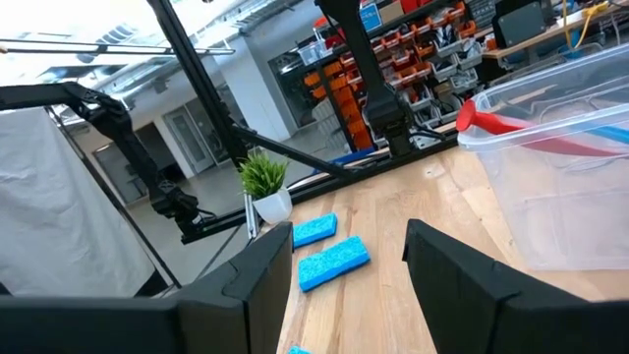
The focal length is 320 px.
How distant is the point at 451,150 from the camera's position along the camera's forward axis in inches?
26.36

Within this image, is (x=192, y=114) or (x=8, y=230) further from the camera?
(x=192, y=114)

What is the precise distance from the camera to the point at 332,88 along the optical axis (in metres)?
2.61

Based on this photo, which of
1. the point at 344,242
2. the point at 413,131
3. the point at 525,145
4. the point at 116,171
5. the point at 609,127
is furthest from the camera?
the point at 116,171

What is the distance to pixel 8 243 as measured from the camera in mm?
1721

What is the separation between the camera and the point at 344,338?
13.05 inches

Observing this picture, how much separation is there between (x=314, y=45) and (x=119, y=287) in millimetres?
2407

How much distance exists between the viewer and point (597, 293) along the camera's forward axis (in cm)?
25.8

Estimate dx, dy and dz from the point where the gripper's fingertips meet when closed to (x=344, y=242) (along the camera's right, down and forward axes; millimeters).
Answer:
(31, 75, 364)

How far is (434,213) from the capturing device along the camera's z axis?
47.6cm

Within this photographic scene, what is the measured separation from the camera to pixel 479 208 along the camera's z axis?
436 mm

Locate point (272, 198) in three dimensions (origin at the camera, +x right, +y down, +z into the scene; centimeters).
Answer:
(-9.6, 4.2, 70.1)

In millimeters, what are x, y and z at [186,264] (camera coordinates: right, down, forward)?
(-1262, 824, 3076)

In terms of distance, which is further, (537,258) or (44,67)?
(44,67)

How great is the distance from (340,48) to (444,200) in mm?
2059

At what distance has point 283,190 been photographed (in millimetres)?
728

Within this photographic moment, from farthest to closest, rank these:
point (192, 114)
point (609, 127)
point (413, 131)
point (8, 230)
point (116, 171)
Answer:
point (192, 114), point (116, 171), point (8, 230), point (413, 131), point (609, 127)

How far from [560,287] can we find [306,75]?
2.69 meters

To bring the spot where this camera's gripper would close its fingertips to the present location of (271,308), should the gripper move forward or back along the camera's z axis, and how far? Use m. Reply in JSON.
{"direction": "back", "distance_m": 0.033}

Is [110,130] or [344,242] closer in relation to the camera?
[344,242]

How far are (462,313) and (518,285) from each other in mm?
15

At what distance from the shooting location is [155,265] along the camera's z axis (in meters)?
2.67

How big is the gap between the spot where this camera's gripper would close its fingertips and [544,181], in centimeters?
22.7

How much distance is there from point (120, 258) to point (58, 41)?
2.66 m

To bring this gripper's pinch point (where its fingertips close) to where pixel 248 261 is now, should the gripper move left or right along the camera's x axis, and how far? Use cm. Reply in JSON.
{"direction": "left", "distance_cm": 2.6}

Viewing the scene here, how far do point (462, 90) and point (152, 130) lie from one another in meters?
4.88

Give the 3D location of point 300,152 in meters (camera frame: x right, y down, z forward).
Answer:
(-0.038, -0.061, 0.749)
